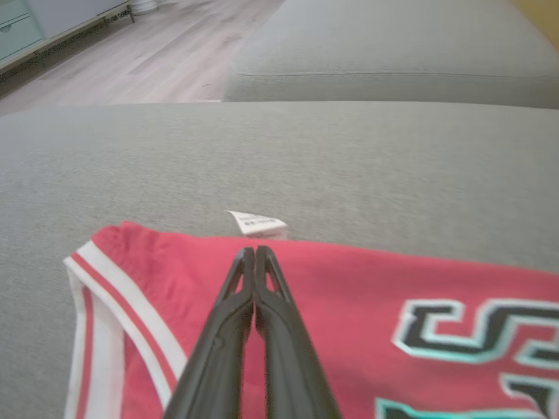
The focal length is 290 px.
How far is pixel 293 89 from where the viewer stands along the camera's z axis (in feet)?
1.656

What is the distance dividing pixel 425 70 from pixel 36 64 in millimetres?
2777

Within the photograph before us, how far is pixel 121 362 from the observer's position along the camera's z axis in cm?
11.9

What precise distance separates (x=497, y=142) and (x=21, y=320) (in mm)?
356

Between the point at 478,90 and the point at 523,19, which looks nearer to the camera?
the point at 478,90

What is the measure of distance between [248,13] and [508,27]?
87.97 inches

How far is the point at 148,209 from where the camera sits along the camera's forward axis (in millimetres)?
205

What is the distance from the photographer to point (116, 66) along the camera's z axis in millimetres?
1757

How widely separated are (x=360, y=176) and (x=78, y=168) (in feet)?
0.835

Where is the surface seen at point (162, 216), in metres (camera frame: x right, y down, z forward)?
(-0.084, 0.005, 0.199)

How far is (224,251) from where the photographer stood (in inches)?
5.62

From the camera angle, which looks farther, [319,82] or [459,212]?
[319,82]

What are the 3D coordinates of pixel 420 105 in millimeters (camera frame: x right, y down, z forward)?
(135, -100, 297)

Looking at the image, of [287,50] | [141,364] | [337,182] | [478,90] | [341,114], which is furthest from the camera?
[287,50]

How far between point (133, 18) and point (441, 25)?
3.045 metres

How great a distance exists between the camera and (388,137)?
0.251m

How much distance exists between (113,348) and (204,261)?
0.193 ft

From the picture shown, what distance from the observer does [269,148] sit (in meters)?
0.251

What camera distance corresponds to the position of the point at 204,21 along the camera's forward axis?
228.1 centimetres

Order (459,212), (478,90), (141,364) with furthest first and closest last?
(478,90) > (459,212) > (141,364)

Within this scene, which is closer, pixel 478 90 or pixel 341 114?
pixel 341 114

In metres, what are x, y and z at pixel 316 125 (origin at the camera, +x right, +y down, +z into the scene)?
(0.033, -0.076, 0.276)

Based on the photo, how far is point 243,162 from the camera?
239 mm
